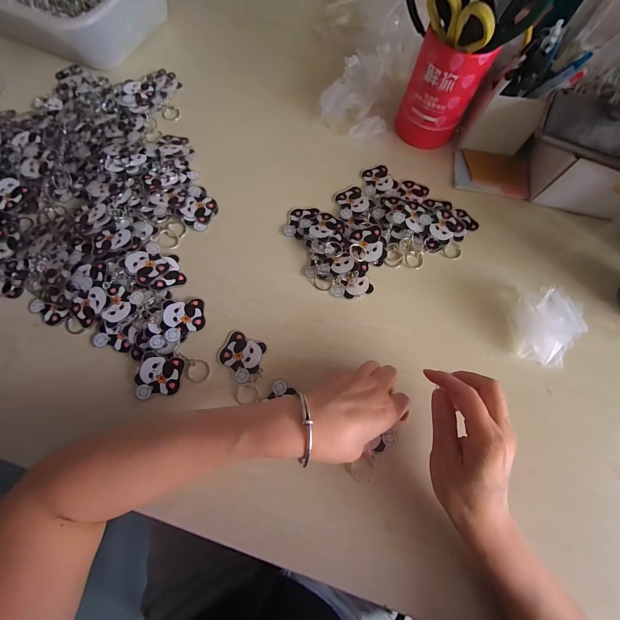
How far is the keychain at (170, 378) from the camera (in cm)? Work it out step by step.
Edges: (134, 375), (209, 375)
True size ~ 8.3 cm
Size in pixels = 209 - 134 = 75 px
Focal length ~ 280 px
Depth = focal length * true size / size in pixels = 280 * 8.3 / 75 = 31.0 cm
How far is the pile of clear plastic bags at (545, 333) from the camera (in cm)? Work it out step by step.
Edges: (550, 287), (550, 368)
True size ~ 9.1 cm
Size in pixels = 368 - 287 = 81 px
Depth = focal length * true size / size in pixels = 280 * 9.1 / 81 = 31.5 cm
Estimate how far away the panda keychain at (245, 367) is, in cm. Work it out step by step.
Edges: (240, 331), (240, 403)
True size ~ 8.2 cm
Size in pixels = 403 - 331 = 72 px
Depth = focal length * true size / size in pixels = 280 * 8.2 / 72 = 31.9 cm
